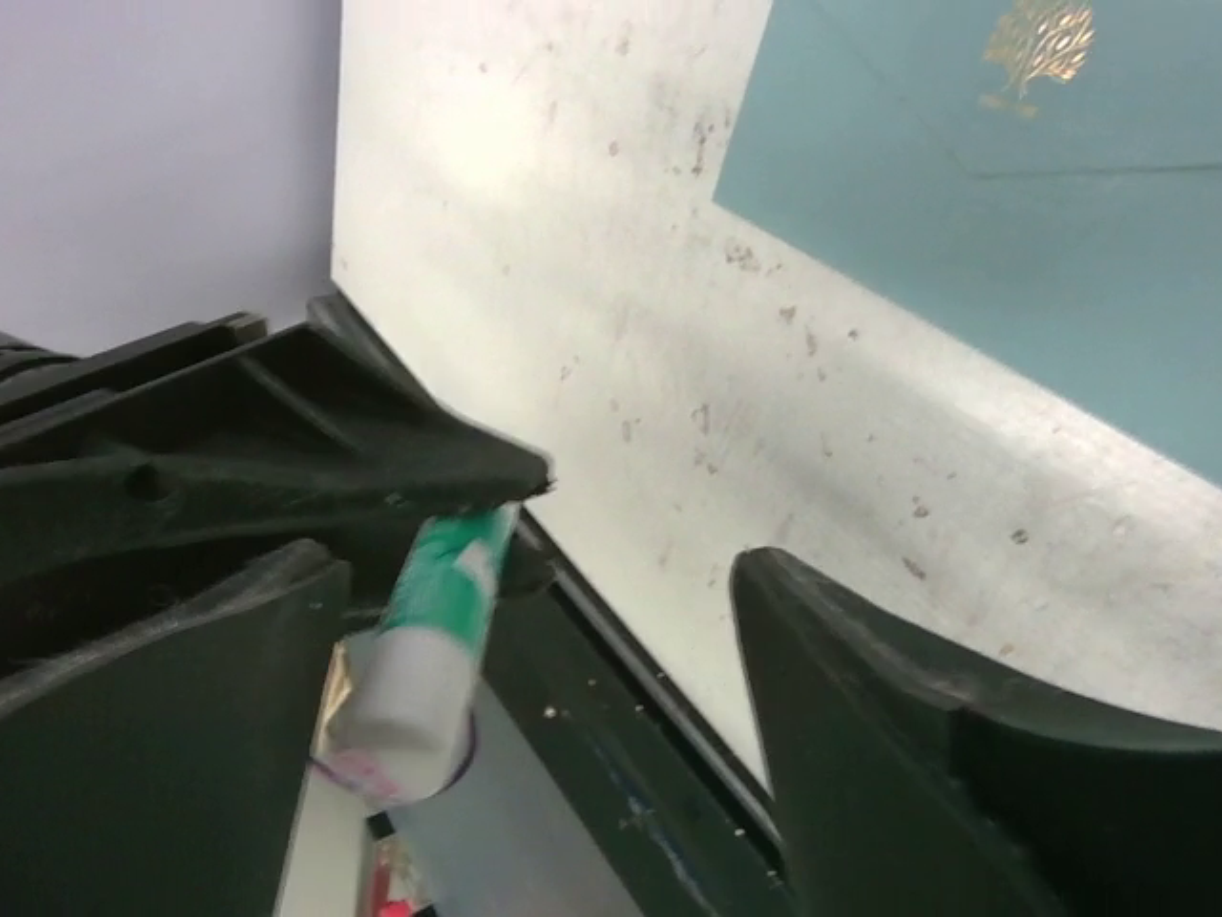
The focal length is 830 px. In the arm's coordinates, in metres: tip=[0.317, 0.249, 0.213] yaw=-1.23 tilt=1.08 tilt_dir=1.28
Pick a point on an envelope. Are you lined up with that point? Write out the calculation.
Envelope: at (1072, 167)
Where the gripper would land, going straight down: (1084, 401)
Gap right in the image ≈ -0.016 m
Gap up in the image ≈ 0.069 m
Image right, in the arm's axes = (cos(yaw), sin(yaw)) = (cos(-1.23), sin(-1.23)) = (0.334, -0.942)
Image up, in the arm's axes = (-sin(yaw), cos(yaw)) = (0.942, 0.334)
Move = gap right * image right + gap up * image up = -0.016 * (0.334, -0.942) + 0.069 * (0.942, 0.334) = (0.060, 0.038) m
Goal = tip + move = (0.317, 0.249) + (0.060, 0.038) = (0.377, 0.287) m
Distance to move = sqrt(0.060^2 + 0.038^2) = 0.071 m
Lined up (within 0.02 m)? 0.071 >= 0.02, so no
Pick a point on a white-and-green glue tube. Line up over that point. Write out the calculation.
White-and-green glue tube: at (398, 730)
Where the gripper would land, going straight down: (1084, 401)
Gap right in the image ≈ 0.008 m, after correcting for the viewing angle (in raw pixels, the point is left of the landing spot)
Gap up in the image ≈ -0.019 m
Image right, in the arm's axes = (cos(yaw), sin(yaw)) = (cos(-1.23), sin(-1.23)) = (0.334, -0.942)
Image up, in the arm's axes = (-sin(yaw), cos(yaw)) = (0.942, 0.334)
Move = gap right * image right + gap up * image up = 0.008 * (0.334, -0.942) + (-0.019) * (0.942, 0.334) = (-0.015, -0.014) m
Goal = tip + move = (0.317, 0.249) + (-0.015, -0.014) = (0.302, 0.235) m
Distance to move = sqrt((-0.015)^2 + (-0.014)^2) = 0.021 m
Already lined up (within 0.02 m)? 0.021 >= 0.02, so no
